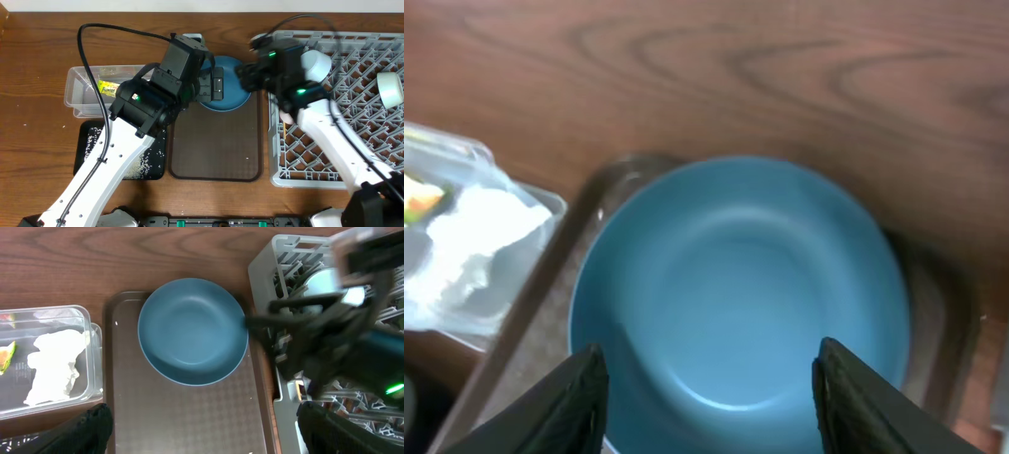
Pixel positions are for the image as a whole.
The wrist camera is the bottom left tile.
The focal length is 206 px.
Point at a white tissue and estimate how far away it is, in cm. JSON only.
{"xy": [54, 363], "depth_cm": 31.9}
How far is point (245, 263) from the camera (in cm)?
48.9
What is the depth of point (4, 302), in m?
0.355
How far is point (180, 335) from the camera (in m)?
0.408
